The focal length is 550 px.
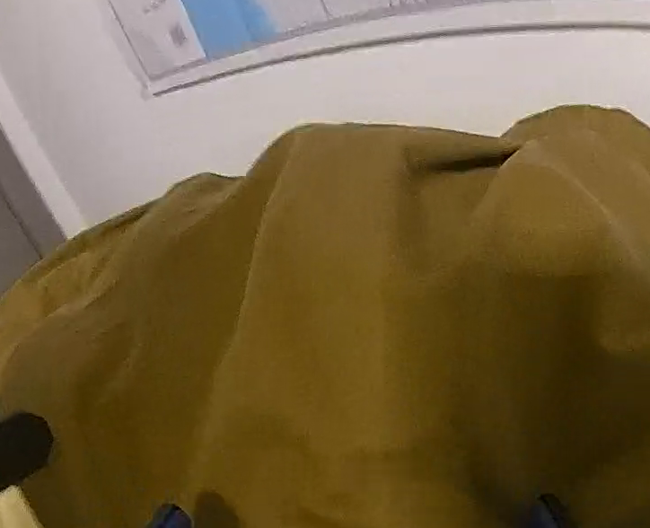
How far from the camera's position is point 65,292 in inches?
12.58

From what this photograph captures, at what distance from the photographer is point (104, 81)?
23.91 inches

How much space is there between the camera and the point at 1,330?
32.0cm

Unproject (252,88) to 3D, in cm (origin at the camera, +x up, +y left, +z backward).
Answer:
(14.5, 5.9, -43.3)

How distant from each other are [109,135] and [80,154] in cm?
17.4

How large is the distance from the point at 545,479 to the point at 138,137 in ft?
2.087

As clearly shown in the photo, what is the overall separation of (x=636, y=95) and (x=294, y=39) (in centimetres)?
23.0

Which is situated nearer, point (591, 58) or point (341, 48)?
point (591, 58)

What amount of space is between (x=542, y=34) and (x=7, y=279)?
111.9cm

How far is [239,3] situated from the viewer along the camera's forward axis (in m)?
0.378

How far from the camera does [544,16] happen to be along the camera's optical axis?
23.9 cm

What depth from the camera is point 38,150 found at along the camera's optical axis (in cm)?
98.3

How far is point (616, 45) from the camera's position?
8.69 inches

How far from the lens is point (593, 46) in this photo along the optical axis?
230mm

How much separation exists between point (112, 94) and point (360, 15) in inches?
15.97

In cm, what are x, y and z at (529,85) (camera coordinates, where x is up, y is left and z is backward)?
(10.0, -10.7, -27.2)

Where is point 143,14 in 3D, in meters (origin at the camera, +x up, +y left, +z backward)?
(0.242, 0.170, -0.465)

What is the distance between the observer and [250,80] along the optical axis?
1.402ft

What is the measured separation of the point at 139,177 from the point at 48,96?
25.2 cm
